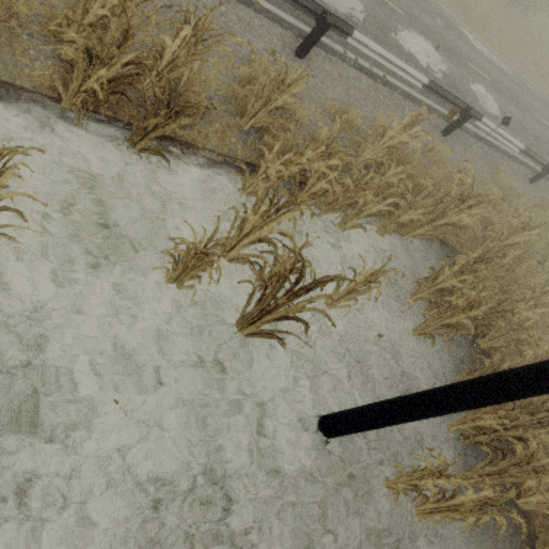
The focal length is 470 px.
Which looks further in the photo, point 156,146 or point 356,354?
point 356,354

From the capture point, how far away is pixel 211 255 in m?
4.76

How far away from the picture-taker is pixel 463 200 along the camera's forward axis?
7.86 m

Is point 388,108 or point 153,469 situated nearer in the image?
point 153,469

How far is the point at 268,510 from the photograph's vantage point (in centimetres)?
507

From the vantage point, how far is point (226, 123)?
6.95 metres

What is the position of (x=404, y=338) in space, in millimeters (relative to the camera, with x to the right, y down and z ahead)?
(2179, 1056, 7644)

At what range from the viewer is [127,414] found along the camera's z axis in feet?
15.5

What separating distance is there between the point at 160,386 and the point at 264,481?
1543 mm

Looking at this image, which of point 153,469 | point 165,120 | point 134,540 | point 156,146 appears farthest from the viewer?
point 156,146

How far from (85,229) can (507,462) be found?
20.5 feet

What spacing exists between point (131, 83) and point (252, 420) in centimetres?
388

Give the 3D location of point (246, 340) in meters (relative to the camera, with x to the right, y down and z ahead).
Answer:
(-0.32, 0.81, 5.88)

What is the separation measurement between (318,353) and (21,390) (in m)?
3.56

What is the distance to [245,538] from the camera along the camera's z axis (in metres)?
4.81

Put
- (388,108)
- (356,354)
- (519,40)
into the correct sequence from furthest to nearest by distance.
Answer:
(519,40) → (388,108) → (356,354)

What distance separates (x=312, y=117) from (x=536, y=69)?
24.1 meters

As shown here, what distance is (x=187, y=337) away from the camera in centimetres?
544

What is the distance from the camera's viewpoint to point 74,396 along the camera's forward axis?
4.52m

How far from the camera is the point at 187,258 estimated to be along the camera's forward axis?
193 inches

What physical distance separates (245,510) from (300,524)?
72 cm

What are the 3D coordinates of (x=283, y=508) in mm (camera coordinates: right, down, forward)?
(118, 2555, 5171)
